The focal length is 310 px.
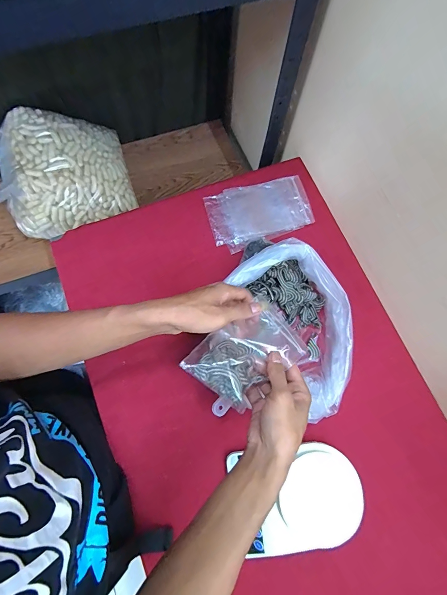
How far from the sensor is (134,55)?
626mm

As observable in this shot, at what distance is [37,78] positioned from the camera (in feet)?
1.92

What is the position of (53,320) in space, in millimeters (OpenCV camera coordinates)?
(-185, 25, 334)

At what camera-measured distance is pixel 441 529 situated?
50.4 centimetres

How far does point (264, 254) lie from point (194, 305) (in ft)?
0.55

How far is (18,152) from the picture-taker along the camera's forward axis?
0.60 metres

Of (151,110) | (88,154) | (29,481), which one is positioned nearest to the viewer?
(29,481)

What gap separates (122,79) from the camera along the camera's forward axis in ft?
2.19

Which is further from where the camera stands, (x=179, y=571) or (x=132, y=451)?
(x=132, y=451)

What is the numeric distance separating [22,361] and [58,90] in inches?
23.49

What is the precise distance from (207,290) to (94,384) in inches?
9.96

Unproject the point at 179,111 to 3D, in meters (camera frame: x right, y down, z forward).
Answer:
(-0.119, -0.499, 0.819)

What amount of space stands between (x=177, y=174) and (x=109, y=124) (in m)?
0.20

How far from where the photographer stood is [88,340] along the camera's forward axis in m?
0.34

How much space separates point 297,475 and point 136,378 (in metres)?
0.28

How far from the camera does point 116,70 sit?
2.109 feet

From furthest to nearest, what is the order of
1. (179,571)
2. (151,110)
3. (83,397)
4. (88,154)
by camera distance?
1. (151,110)
2. (88,154)
3. (83,397)
4. (179,571)

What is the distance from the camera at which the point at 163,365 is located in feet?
1.61

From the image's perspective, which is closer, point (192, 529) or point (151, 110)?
point (192, 529)

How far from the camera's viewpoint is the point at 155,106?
0.78 meters

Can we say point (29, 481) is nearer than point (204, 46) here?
Yes

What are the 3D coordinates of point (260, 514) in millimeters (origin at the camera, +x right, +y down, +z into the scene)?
(37, 216, 304)

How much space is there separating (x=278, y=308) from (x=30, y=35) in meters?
0.46
